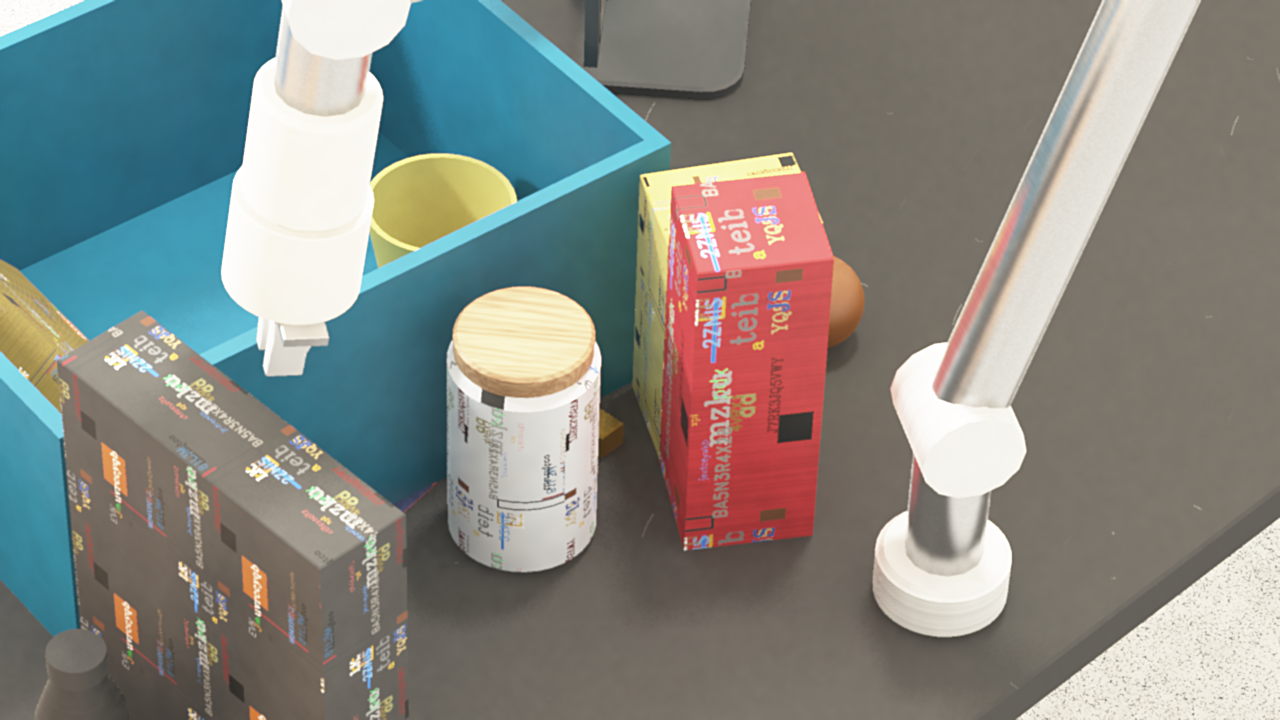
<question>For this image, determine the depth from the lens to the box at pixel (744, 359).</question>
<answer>228 cm</answer>
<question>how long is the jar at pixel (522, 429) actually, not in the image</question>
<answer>16 cm</answer>
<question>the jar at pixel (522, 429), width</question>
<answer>8 cm</answer>
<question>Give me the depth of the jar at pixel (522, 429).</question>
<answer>227 cm</answer>
